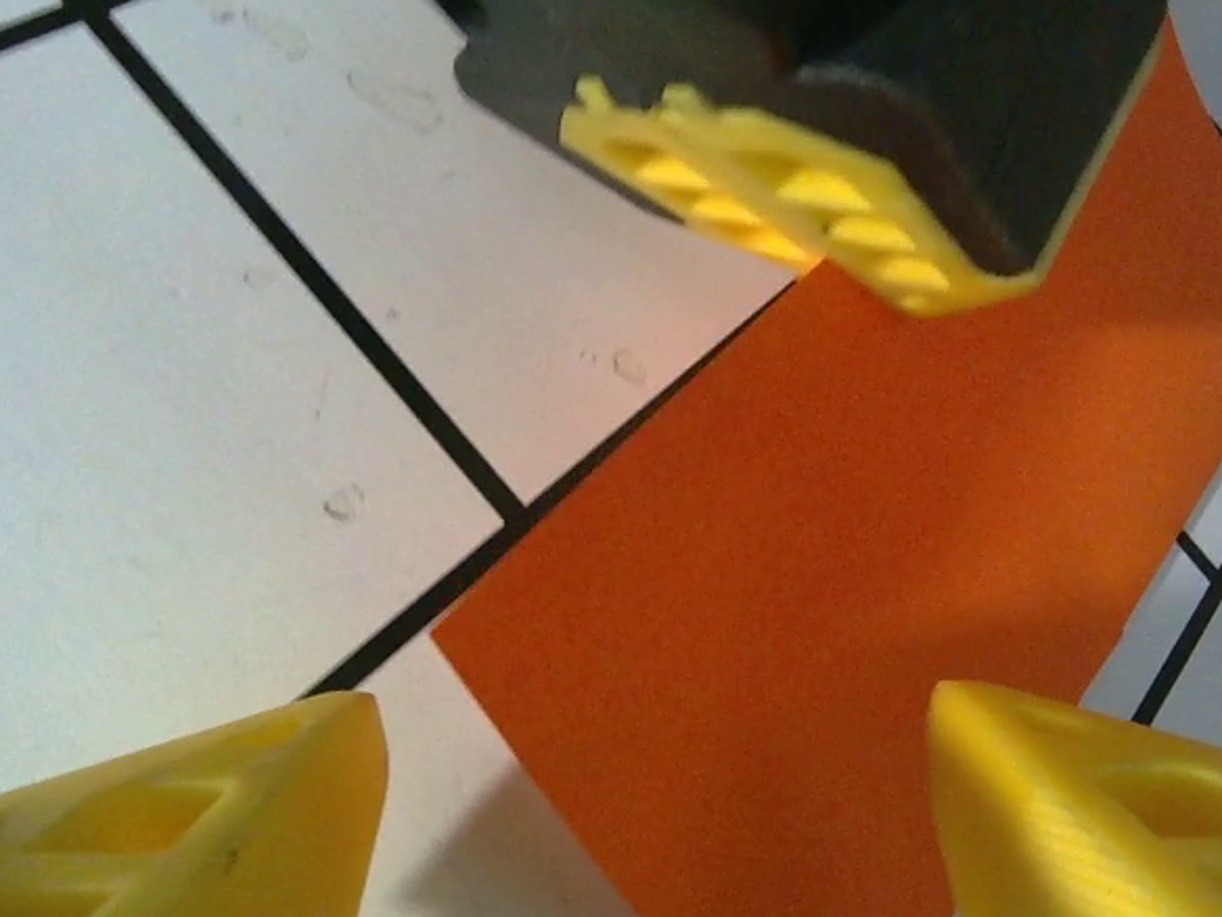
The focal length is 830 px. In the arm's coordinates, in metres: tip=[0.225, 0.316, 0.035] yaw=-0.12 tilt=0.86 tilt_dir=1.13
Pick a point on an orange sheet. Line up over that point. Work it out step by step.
Orange sheet: pixel (881, 503)
Where the gripper would land: (592, 730)
Offset right in the image ≈ 0.049 m
Offset up in the image ≈ 0.035 m
Image right, in the arm's axes = (cos(yaw), sin(yaw)) = (cos(-0.12), sin(-0.12)) = (0.993, -0.120)
Image up, in the arm's axes = (-sin(yaw), cos(yaw)) = (0.120, 0.993)
Move = offset right × image right + offset up × image up = 0.049 × (0.993, -0.120) + 0.035 × (0.120, 0.993) = (0.053, 0.029) m
Target = tip + move = (0.225, 0.316) + (0.053, 0.029) = (0.278, 0.345) m
Length of the move = √(0.053² + 0.029²) = 0.060 m
Lined up before the move (within 0.02 m)? 0.060 ≥ 0.02, so no
